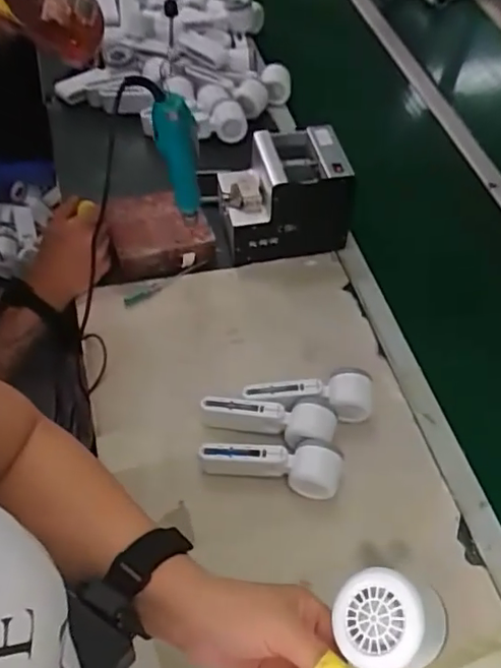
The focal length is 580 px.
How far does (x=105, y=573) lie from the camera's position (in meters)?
0.365

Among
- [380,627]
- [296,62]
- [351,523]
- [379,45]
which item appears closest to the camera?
[380,627]

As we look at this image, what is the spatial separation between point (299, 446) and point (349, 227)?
1.213 feet

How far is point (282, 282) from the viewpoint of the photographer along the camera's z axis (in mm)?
874

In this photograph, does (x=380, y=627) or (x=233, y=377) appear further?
(x=233, y=377)

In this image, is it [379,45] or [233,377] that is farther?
[379,45]

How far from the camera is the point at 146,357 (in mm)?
800

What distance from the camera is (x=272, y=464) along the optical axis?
66.8 cm

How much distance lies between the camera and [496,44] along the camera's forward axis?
1393mm

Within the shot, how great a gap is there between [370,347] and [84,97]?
25.96 inches

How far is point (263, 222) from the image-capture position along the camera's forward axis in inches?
33.29

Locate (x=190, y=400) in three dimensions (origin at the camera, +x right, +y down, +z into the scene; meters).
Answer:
(-0.072, 0.092, 0.761)

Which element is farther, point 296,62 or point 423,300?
point 296,62

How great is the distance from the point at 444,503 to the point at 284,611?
0.385 m

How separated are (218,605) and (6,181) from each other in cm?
128.2

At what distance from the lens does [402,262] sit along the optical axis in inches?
44.51

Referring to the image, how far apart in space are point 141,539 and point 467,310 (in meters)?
0.896

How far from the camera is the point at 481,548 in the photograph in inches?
25.03

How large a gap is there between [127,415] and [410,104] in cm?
105.6

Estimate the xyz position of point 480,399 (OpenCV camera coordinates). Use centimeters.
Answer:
(49.2, 14.4, 117.8)

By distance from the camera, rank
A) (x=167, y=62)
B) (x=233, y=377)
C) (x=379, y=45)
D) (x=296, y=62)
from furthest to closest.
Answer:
(x=296, y=62)
(x=379, y=45)
(x=167, y=62)
(x=233, y=377)

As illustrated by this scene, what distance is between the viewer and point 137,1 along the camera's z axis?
3.753 feet

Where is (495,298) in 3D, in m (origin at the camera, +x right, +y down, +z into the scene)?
(0.464, -0.060, 1.056)
